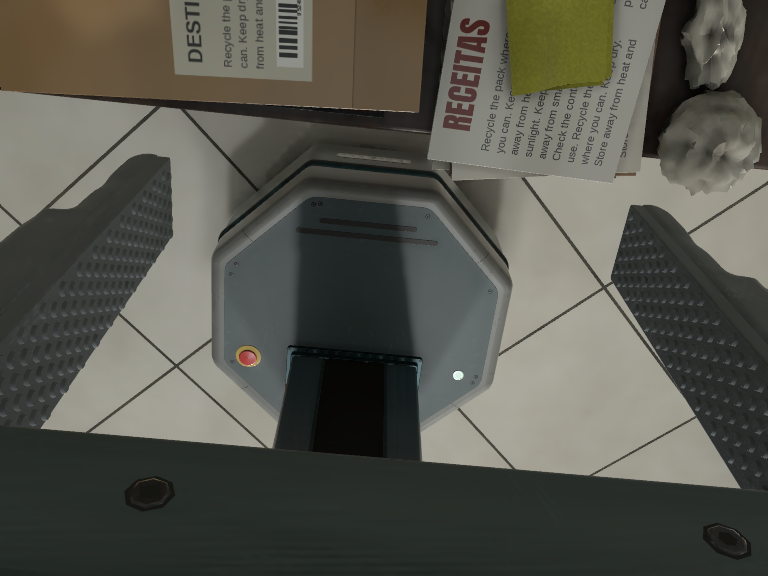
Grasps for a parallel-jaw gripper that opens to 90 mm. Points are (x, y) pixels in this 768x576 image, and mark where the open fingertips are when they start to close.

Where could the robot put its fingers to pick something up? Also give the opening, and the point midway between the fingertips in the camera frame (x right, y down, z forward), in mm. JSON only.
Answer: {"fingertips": [[233, 351], [263, 360]], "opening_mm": 57, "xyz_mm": [-257, 129, 1367]}

